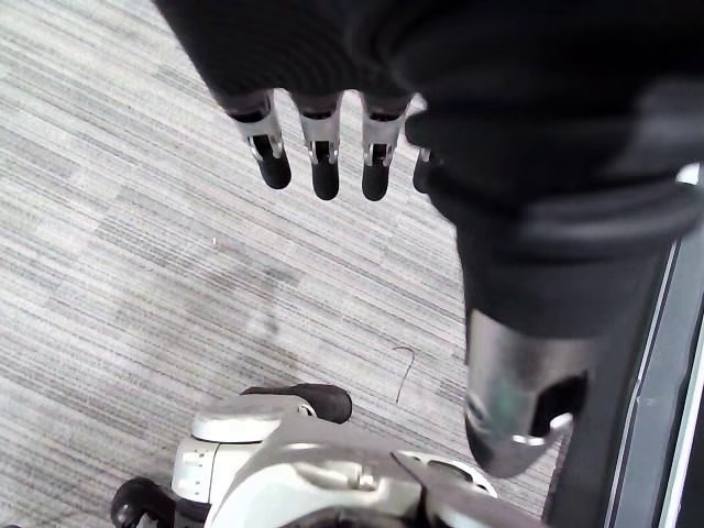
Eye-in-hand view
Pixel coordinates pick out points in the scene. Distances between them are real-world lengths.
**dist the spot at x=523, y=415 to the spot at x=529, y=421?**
~0.003 metres

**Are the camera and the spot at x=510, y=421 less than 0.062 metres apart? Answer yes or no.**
No

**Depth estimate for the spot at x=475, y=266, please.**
~0.067 metres

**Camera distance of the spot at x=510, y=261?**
~0.062 metres

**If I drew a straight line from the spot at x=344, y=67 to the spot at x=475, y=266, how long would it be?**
~0.054 metres

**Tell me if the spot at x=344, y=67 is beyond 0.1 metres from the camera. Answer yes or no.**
No

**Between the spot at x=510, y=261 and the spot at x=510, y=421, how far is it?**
~0.043 metres

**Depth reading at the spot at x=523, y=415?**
~0.079 metres

